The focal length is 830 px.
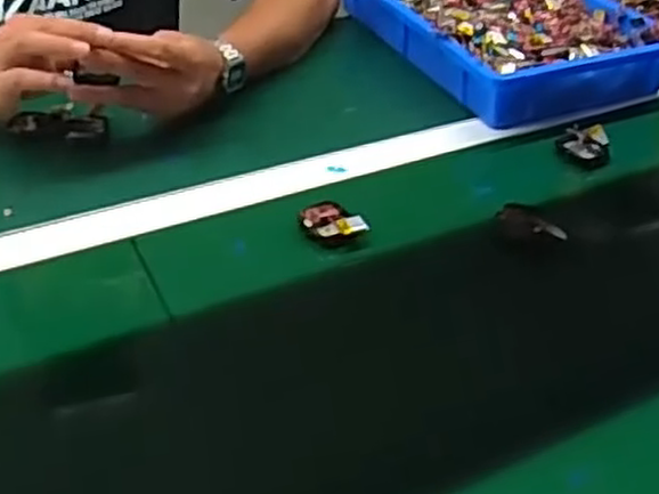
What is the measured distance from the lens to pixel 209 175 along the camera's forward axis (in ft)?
2.48

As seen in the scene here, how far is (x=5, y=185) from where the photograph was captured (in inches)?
28.01

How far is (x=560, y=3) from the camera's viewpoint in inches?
36.23

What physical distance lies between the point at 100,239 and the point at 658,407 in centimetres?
41.3

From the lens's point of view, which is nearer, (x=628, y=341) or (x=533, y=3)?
(x=533, y=3)

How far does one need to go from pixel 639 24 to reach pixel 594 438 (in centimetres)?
51.2

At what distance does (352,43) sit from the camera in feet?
3.11

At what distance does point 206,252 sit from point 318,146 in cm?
18.7

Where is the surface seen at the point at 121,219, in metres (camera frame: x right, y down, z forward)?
(-0.157, -0.022, 0.651)

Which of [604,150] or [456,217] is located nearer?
[456,217]

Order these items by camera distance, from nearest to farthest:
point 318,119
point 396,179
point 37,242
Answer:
point 37,242, point 396,179, point 318,119

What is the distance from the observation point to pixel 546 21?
0.87 m

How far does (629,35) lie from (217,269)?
20.19 inches

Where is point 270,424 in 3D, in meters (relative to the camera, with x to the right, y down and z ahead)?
(-0.049, 0.151, 0.735)

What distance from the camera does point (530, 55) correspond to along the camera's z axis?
0.80 metres

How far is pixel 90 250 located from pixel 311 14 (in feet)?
1.28

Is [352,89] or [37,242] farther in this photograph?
[352,89]

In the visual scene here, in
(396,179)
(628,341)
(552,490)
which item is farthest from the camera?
(628,341)

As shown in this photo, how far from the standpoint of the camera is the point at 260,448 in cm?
73.5

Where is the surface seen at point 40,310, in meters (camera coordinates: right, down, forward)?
(-0.199, 0.043, 0.605)

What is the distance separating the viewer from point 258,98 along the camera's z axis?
834 mm

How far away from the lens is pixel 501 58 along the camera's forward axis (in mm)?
794

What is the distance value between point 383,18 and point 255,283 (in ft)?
1.34
